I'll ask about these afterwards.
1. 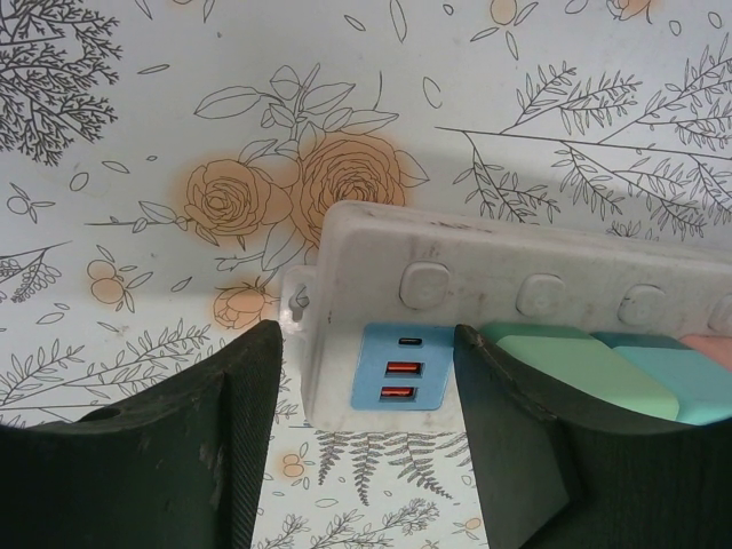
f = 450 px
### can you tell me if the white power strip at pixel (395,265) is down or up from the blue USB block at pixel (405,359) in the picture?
up

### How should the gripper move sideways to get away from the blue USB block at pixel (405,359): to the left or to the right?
left

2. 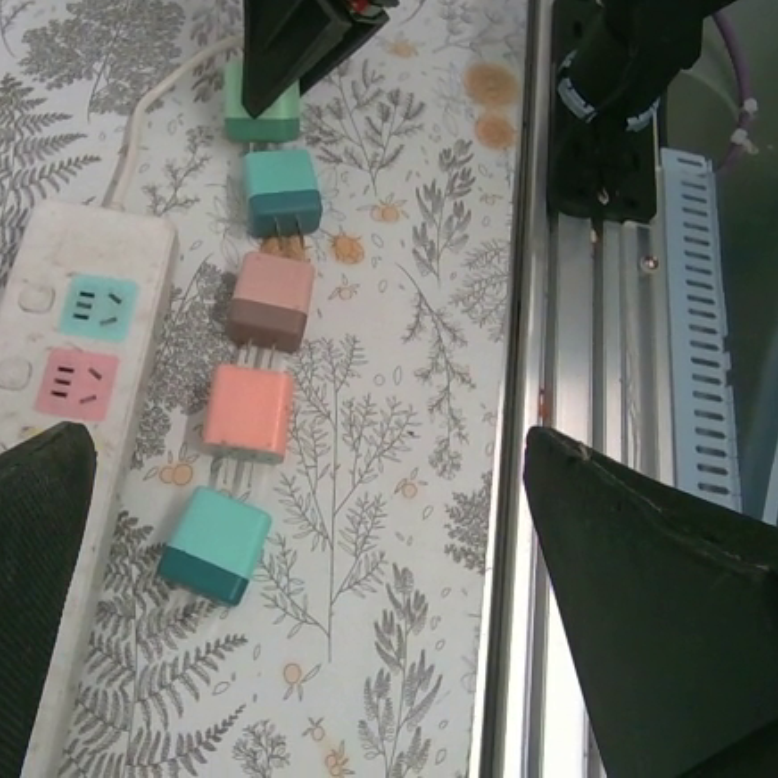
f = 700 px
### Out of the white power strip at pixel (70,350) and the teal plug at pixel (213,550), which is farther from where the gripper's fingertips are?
the white power strip

